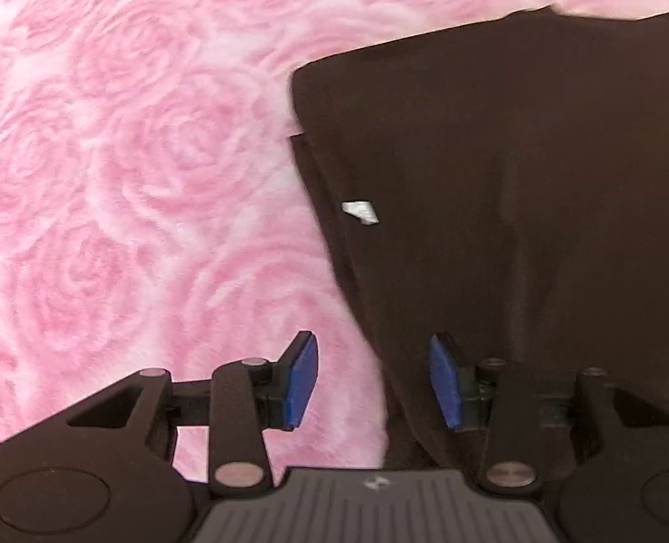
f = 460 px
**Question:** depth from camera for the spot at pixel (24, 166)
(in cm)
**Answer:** 26.9

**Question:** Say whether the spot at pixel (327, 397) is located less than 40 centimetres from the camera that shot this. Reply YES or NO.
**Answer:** YES.

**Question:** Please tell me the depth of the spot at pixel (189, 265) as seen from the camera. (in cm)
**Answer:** 23.6

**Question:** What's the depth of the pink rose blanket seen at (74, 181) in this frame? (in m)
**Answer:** 0.260

